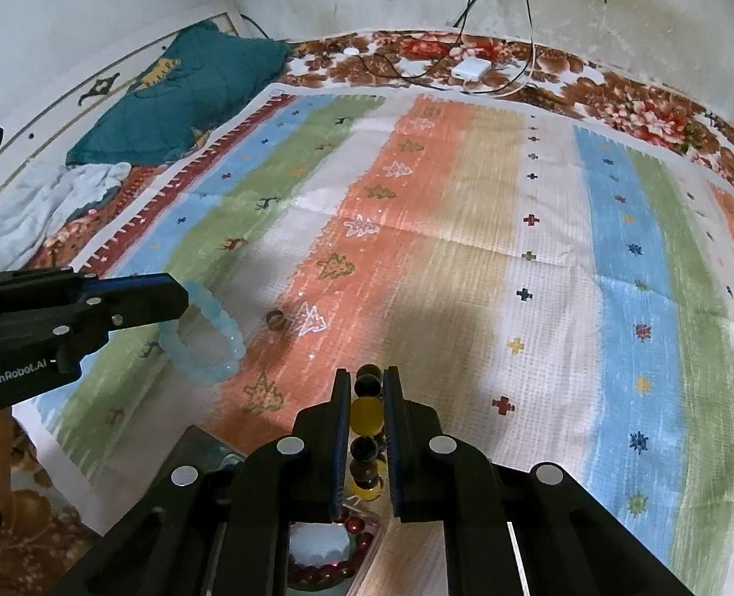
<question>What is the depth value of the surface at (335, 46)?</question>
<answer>828 mm</answer>
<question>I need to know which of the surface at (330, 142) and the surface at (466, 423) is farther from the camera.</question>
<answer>The surface at (330, 142)</answer>
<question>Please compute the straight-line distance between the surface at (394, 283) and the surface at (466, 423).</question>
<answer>151 mm</answer>
